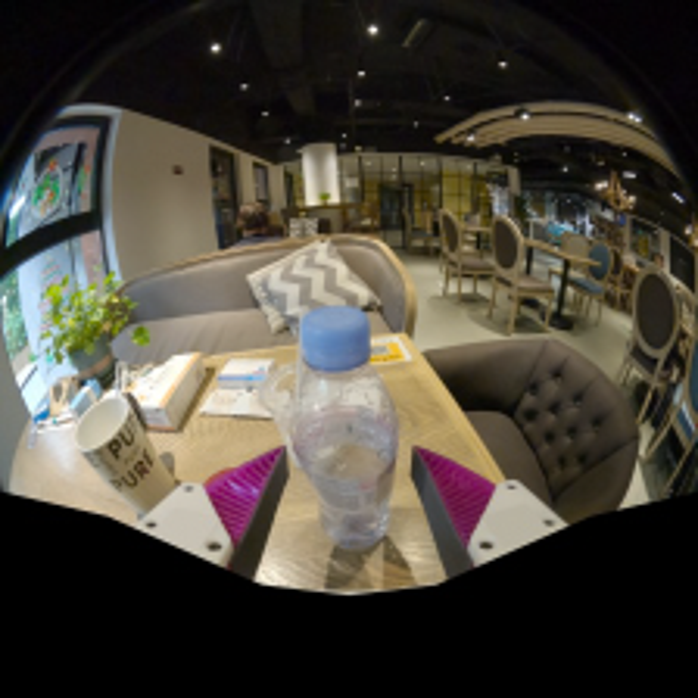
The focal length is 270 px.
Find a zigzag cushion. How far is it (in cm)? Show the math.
Pixel: (306, 278)
Edge pixels: (264, 296), (351, 273)
Span in pixels = √((351 − 264)² + (296 − 273)²) = 90 px
Physical span ≈ 41.5 cm
Depth = focal length × physical span ÷ span in pixels = 270 × 41.5 ÷ 90 = 124.5 cm
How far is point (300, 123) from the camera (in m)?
3.479
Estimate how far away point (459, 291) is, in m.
2.707
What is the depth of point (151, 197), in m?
1.583
